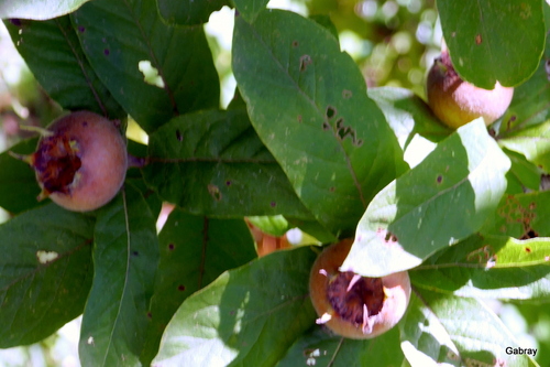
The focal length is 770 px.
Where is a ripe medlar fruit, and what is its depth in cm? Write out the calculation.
Pixel: (79, 161)
Edges: (59, 205), (100, 116)
Size in the image = sqrt((100 - 59)^2 + (205 - 116)^2) = 98 px
Physical size ≈ 3.5 cm
Distance = focal length * physical size / size in the image = 770 * 3.5 / 98 = 27.5 cm
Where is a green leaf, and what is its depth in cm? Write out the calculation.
Pixel: (314, 116)
Edges: (259, 14), (364, 208)
Size in the image = sqrt((364 - 259)^2 + (208 - 14)^2) = 221 px
Physical size ≈ 7.5 cm
Distance = focal length * physical size / size in the image = 770 * 7.5 / 221 = 26.1 cm
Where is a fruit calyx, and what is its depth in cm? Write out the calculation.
Pixel: (56, 164)
Edges: (53, 192), (59, 136)
Size in the image = sqrt((59 - 53)^2 + (192 - 136)^2) = 56 px
Physical size ≈ 2.0 cm
Distance = focal length * physical size / size in the image = 770 * 2.0 / 56 = 27.5 cm
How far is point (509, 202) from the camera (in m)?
0.296
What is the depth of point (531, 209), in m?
0.295
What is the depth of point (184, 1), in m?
0.271
